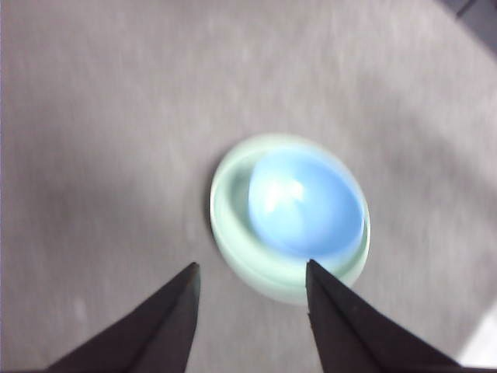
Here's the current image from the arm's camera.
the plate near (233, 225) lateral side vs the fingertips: left
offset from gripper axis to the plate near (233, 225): 2.5 cm to the left, 11.0 cm down
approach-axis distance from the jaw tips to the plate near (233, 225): 25.3 cm
